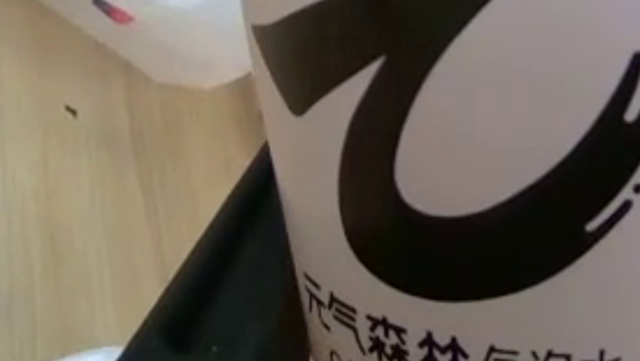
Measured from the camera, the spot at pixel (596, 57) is 6 cm away.
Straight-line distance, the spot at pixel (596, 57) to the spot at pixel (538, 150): 1 cm.
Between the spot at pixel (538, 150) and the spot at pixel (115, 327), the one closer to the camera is the spot at pixel (538, 150).
